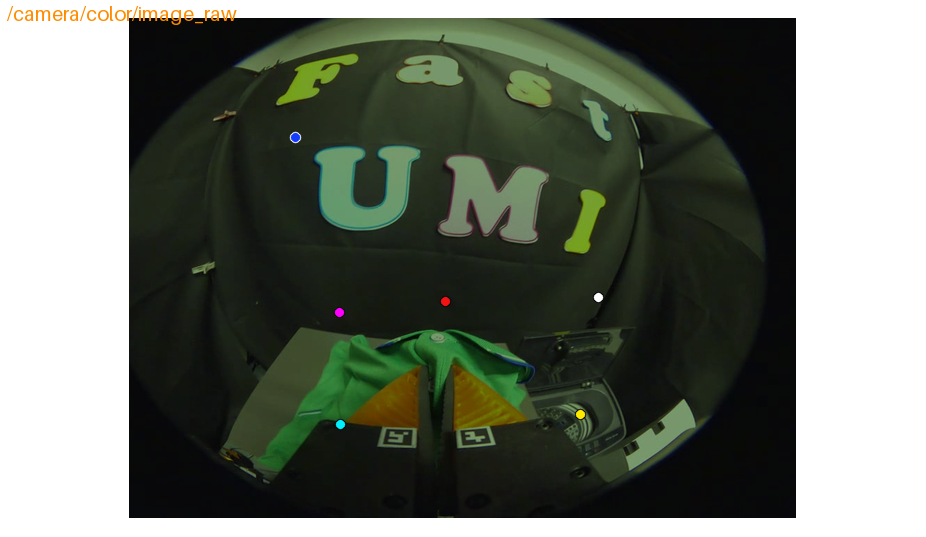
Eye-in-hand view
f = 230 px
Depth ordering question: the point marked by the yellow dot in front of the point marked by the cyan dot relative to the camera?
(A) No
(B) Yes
A
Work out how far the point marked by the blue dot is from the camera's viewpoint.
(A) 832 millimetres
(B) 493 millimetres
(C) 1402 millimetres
B
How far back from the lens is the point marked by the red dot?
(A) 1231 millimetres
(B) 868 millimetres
B
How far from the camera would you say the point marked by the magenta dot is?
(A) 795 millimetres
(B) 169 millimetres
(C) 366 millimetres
A
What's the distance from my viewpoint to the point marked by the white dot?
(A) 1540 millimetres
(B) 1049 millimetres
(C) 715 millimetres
B
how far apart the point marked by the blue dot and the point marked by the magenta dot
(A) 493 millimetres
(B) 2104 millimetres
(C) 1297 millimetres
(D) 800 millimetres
D
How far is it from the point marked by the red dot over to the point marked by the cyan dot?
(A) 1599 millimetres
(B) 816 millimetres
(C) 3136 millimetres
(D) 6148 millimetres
B
